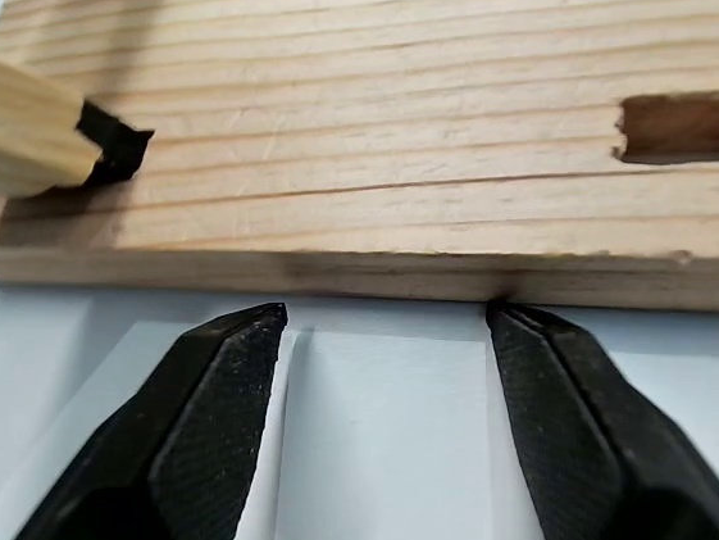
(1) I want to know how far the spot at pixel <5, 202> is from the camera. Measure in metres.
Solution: Its depth is about 0.118m.
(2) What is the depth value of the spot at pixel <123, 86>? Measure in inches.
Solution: The spot at pixel <123, 86> sits about 4.8in away.
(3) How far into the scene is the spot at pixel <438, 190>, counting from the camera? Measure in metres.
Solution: That's 0.085m.
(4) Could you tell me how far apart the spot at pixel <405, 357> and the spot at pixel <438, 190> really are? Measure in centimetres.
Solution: I'd say 4.3cm.
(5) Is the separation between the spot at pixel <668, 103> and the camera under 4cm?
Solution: no
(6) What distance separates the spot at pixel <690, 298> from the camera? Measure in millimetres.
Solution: Depth: 82mm.
